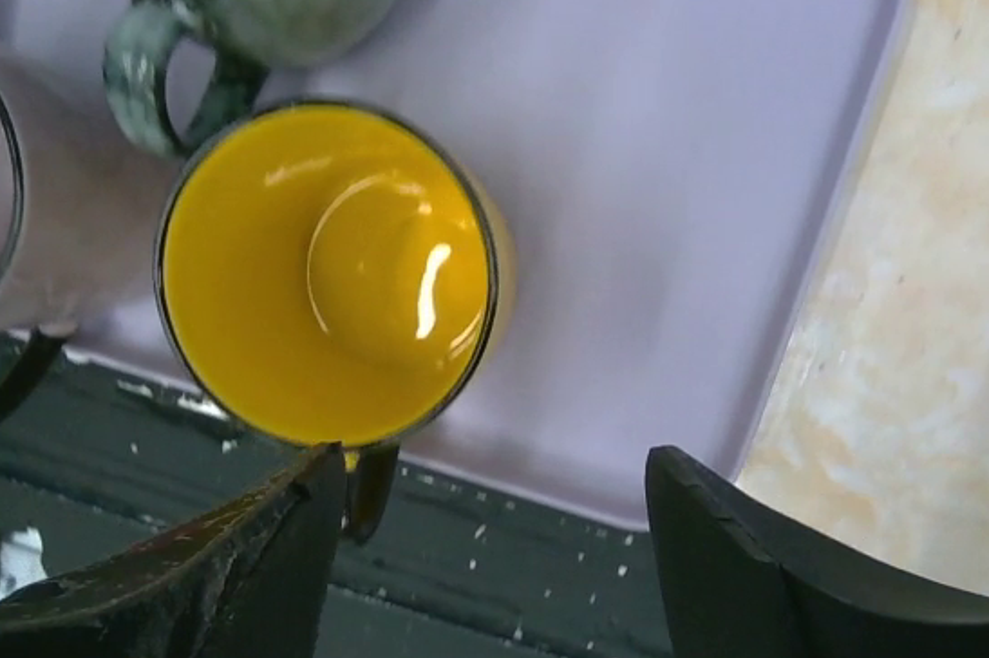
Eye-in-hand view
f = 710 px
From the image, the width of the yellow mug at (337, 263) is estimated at 9 cm.
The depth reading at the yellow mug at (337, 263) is 25 cm.
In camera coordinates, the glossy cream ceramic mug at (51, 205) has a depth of 19 cm.
